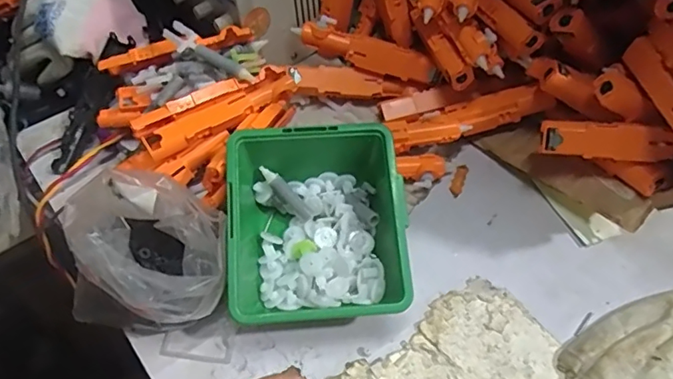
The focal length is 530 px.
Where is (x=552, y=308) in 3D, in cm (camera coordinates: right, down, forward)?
(14.5, 8.0, 35.5)

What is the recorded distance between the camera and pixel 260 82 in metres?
0.401

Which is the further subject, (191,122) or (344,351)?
(191,122)

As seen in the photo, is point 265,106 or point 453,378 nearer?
point 453,378

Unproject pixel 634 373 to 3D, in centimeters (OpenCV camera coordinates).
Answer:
(17.7, 10.9, 31.5)

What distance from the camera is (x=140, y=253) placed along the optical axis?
0.341 meters

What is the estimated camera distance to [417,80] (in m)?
0.436

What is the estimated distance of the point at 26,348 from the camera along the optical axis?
3.098 feet

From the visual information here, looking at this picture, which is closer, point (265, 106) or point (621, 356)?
point (621, 356)

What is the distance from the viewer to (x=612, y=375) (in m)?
0.314

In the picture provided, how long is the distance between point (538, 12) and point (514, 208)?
141 mm

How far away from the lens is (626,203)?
14.37 inches

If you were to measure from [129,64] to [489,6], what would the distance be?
10.84 inches

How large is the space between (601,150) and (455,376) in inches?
7.06

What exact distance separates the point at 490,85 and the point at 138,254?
291 millimetres

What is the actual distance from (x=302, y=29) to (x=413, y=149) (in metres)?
0.131

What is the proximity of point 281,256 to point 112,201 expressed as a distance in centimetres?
11.2

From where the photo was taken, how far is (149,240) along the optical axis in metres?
0.346

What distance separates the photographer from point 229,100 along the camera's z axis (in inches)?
15.33

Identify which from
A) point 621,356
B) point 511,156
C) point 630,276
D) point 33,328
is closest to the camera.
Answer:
point 621,356

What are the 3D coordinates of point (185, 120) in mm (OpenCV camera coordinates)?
(-108, -49, 379)

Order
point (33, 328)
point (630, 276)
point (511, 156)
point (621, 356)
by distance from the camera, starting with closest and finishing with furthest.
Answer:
point (621, 356), point (630, 276), point (511, 156), point (33, 328)

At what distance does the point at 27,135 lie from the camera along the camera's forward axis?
0.424m
